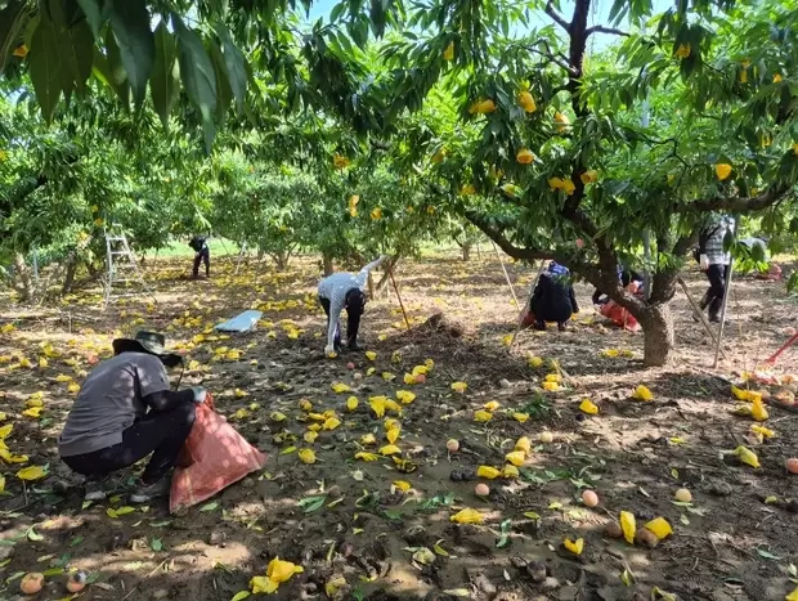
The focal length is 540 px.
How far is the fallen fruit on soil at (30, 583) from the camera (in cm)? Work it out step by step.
Endpoints: (20, 583), (43, 583)
Actual span ≈ 9.9 cm
Apparent span = 43 − 20 = 23 px
Depth = focal length × actual span / apparent span = 540 × 9.9 / 23 = 232.4 cm
